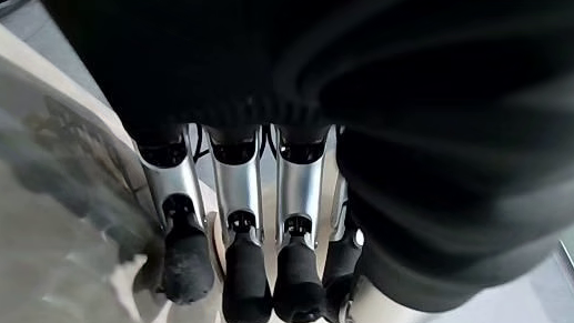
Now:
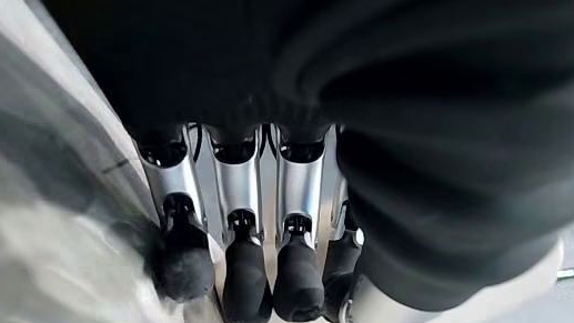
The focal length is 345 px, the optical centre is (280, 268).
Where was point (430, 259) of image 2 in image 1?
on the gripper
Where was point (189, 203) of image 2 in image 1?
on the gripper
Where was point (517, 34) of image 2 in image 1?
on the gripper
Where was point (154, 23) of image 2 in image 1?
on the gripper
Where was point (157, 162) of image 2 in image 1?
on the gripper
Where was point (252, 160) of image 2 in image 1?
on the gripper
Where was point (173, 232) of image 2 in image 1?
on the gripper
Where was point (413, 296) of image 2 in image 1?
on the gripper
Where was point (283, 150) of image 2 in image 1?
on the gripper
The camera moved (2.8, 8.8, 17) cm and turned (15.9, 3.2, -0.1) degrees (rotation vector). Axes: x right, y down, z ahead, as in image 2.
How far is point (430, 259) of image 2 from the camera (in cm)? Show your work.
Same point in image 1: it moves with the camera, so can't triangulate
Depth ≈ 7.2 cm
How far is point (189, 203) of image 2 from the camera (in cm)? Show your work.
Same point in image 1: it moves with the camera, so can't triangulate
Depth ≈ 12.9 cm
